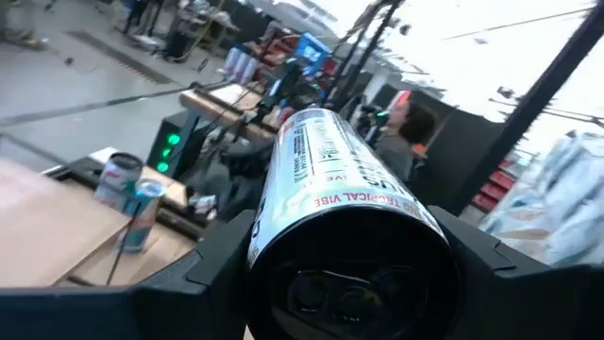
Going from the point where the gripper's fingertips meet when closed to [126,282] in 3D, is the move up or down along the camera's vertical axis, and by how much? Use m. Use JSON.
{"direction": "down", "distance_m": 0.166}

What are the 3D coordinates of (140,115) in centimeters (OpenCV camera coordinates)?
(-163.7, -56.7, 304.0)

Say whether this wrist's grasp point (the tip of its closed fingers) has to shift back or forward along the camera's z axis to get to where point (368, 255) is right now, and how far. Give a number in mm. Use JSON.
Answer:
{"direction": "back", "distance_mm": 33}

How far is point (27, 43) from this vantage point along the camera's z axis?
3068 mm

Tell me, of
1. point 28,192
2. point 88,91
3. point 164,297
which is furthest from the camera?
point 88,91

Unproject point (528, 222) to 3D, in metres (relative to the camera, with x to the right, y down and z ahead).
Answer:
(1.529, 0.341, 2.066)

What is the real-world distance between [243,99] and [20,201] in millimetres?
1771

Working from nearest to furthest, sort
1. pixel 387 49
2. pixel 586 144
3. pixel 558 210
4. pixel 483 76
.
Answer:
pixel 558 210, pixel 586 144, pixel 483 76, pixel 387 49

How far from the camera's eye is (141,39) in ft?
15.731

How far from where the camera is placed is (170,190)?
30.78 inches

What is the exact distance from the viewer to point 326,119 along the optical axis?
0.520 ft

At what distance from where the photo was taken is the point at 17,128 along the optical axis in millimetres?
1995

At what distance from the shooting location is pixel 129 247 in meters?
0.560

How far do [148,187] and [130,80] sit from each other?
3838 mm

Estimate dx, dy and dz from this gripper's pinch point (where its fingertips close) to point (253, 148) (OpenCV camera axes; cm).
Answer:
(-9.2, -5.8, 38.9)

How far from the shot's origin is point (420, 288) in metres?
0.077

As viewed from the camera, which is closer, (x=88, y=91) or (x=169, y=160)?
(x=169, y=160)

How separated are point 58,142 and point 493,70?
16.392 feet

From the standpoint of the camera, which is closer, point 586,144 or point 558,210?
point 558,210

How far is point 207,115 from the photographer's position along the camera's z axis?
1.652 metres

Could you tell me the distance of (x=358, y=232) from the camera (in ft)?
0.248

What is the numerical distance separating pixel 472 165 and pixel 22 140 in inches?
99.07

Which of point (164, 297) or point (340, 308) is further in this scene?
point (340, 308)

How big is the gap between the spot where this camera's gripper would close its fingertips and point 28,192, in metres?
0.444

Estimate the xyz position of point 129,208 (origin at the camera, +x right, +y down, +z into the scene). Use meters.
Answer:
(-0.290, 0.060, 0.506)

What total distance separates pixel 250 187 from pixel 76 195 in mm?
236

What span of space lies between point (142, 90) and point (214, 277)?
13.593ft
